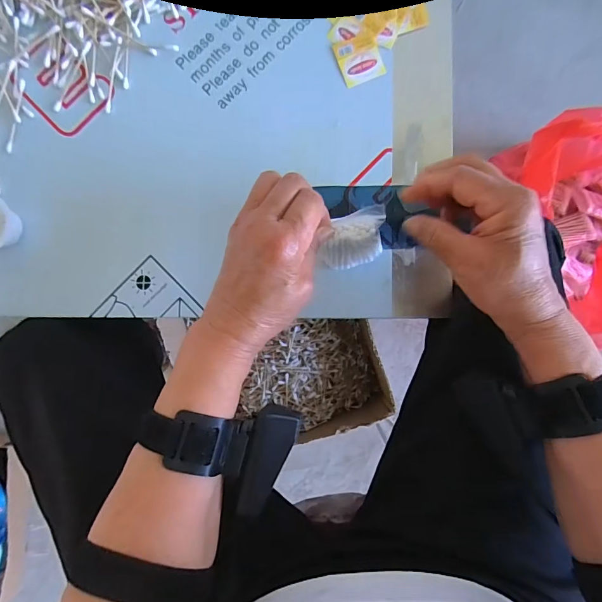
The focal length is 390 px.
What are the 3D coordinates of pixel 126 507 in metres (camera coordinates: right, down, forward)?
(-0.101, 0.120, 0.228)

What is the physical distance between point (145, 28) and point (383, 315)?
358 mm

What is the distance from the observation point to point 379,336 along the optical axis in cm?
83.5

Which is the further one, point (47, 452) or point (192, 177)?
point (192, 177)

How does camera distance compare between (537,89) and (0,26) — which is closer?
(0,26)

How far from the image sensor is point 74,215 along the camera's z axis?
0.380 m

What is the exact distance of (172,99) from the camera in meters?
0.381

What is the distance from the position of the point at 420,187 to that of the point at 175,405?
22.0cm

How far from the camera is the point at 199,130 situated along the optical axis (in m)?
0.383

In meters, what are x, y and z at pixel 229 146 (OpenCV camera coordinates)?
(-0.070, -0.151, 0.383)

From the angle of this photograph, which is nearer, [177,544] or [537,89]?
[177,544]

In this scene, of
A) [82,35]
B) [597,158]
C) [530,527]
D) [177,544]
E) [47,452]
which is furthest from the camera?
[597,158]

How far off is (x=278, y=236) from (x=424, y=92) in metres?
0.242

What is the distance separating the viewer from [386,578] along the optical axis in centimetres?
27.0

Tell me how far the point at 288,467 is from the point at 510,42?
1.020 metres

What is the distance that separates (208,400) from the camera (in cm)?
24.9

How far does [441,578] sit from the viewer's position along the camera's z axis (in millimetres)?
262

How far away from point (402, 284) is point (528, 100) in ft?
2.307

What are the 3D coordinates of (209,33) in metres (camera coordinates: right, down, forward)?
(-0.089, -0.259, 0.381)

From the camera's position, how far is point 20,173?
38.1cm

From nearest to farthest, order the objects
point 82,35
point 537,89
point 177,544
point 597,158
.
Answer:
point 177,544, point 82,35, point 597,158, point 537,89

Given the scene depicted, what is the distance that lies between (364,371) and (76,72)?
2.066 ft

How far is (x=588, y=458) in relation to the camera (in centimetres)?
23.7
